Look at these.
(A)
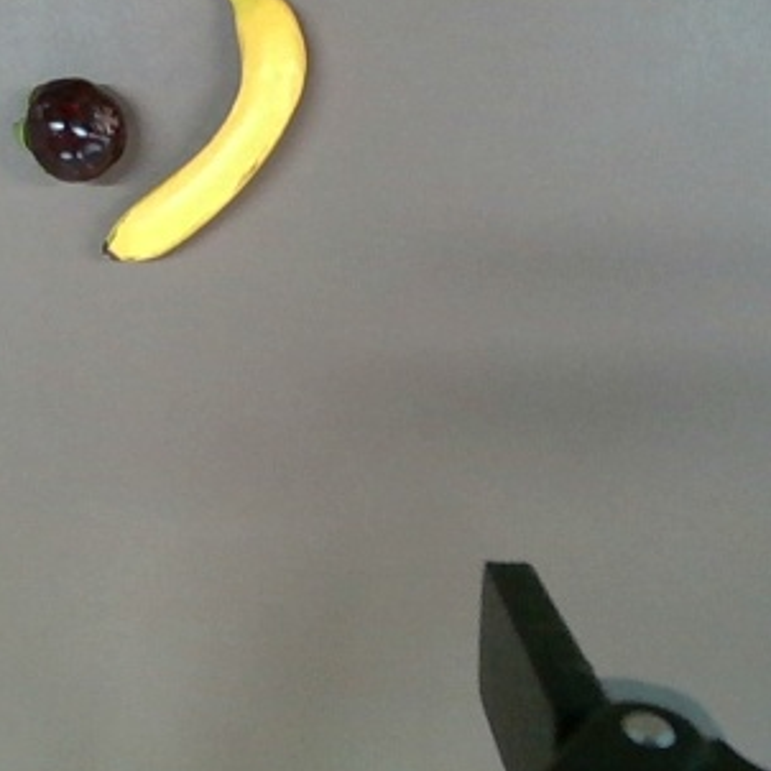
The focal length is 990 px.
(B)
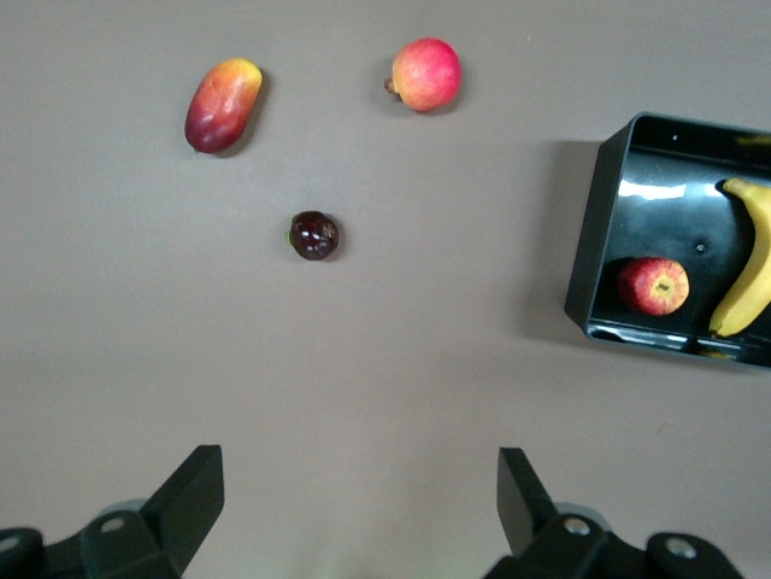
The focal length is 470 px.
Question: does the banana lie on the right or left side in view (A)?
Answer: Left

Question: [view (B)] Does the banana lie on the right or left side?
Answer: Right

